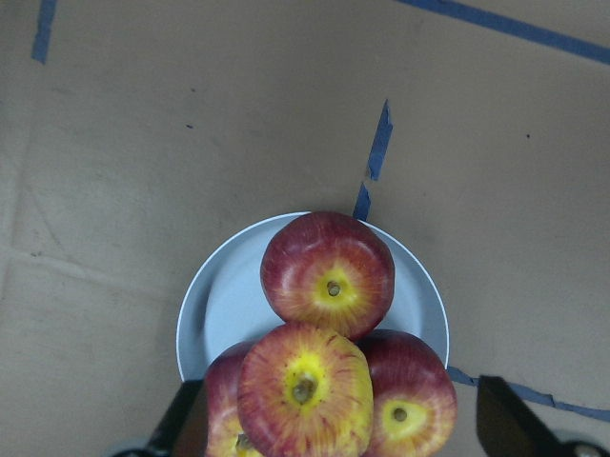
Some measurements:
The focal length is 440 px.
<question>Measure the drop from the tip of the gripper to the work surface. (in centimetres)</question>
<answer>~14.9 cm.</answer>
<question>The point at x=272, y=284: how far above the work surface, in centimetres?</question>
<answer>~6.8 cm.</answer>
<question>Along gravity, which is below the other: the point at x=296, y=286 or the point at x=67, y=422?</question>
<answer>The point at x=67, y=422.</answer>
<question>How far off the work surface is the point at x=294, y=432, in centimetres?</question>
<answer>~12.7 cm.</answer>
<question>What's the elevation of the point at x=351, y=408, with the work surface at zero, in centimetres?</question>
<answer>~12.1 cm.</answer>
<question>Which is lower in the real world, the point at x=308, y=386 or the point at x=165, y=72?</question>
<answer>The point at x=165, y=72.</answer>
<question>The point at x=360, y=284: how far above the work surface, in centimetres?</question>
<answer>~7.1 cm.</answer>
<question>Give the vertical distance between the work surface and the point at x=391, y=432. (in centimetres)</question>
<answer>~7.6 cm.</answer>
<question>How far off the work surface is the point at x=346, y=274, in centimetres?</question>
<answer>~7.1 cm.</answer>
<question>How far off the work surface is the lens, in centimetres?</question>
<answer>~30.0 cm.</answer>
